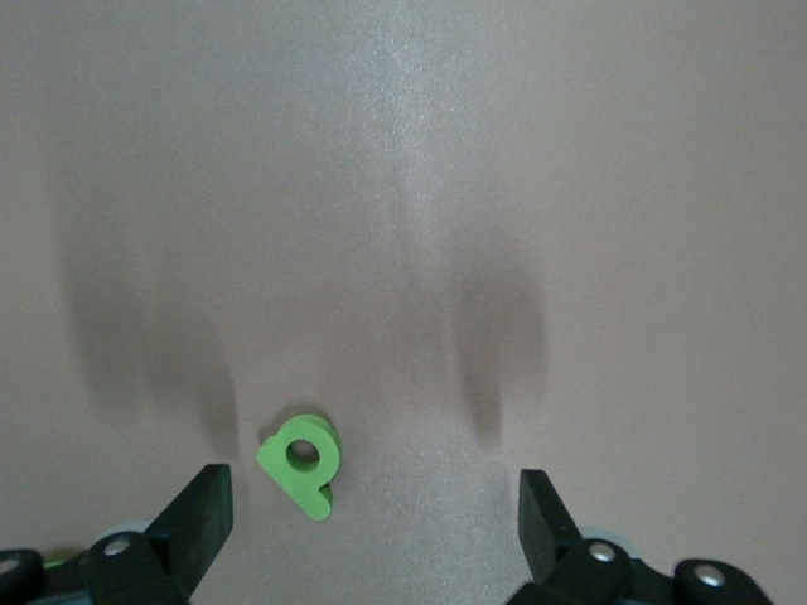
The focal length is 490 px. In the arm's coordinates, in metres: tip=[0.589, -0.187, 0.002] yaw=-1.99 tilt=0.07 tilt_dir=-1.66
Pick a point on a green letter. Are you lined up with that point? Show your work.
Green letter: pixel (304, 464)
Where the gripper would land: (376, 484)
Gap right in the picture ~ -0.025 m
Gap up in the picture ~ 0.009 m
Picture right, in the arm's axes = (cos(yaw), sin(yaw)) = (cos(-1.99), sin(-1.99)) = (-0.407, -0.913)
Picture up, in the arm's axes = (-sin(yaw), cos(yaw)) = (0.913, -0.407)
Move = gap right * picture right + gap up * picture up = -0.025 * (-0.407, -0.913) + 0.009 * (0.913, -0.407) = (0.018, 0.019) m
New position = tip + move = (0.589, -0.187) + (0.018, 0.019) = (0.607, -0.168) m
Distance to move = sqrt(0.018**2 + 0.019**2) = 0.026 m
Lined up (within 0.02 m)? 0.026 >= 0.02, so no
